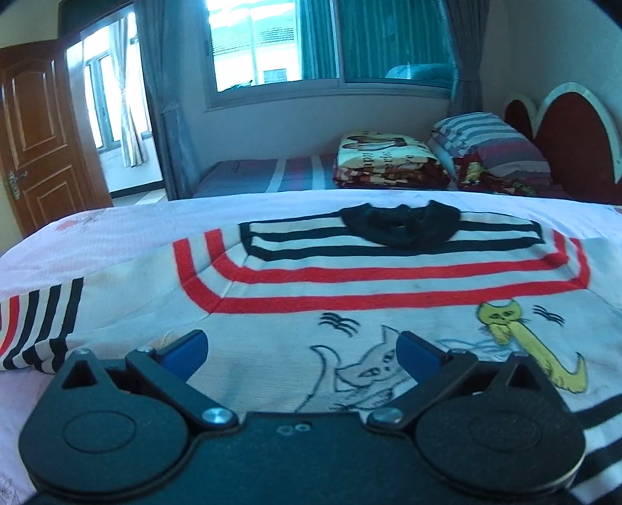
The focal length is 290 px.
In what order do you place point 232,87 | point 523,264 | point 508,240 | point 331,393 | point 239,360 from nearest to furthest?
point 331,393, point 239,360, point 523,264, point 508,240, point 232,87

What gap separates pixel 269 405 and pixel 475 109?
6.616ft

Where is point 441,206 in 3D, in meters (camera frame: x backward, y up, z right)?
(-0.343, 0.077, 0.180)

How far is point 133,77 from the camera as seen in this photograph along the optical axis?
2.49 meters

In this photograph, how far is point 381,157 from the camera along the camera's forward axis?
3.654 feet

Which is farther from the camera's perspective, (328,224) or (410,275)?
(328,224)

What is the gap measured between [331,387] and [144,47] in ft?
6.34

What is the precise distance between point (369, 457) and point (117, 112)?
162.42 inches

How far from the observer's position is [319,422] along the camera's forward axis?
0.195 ft

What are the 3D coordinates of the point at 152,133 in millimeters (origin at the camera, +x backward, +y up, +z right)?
(-1544, 848, -983)

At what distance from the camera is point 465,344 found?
17.9cm

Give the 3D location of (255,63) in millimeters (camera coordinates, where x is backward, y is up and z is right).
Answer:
(-1573, 1354, -326)

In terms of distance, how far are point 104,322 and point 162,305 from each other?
6.8 cm

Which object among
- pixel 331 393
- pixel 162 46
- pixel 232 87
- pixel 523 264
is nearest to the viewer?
pixel 331 393

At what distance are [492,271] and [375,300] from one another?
130 mm

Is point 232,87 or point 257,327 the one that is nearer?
point 257,327

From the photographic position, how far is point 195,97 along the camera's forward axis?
4.933 feet

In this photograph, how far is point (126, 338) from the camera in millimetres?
189

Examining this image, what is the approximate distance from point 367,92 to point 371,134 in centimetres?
30.5

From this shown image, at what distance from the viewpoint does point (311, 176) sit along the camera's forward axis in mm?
1348

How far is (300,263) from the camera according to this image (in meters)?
0.27

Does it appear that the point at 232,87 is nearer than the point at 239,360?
No

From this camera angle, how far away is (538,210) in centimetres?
35.1
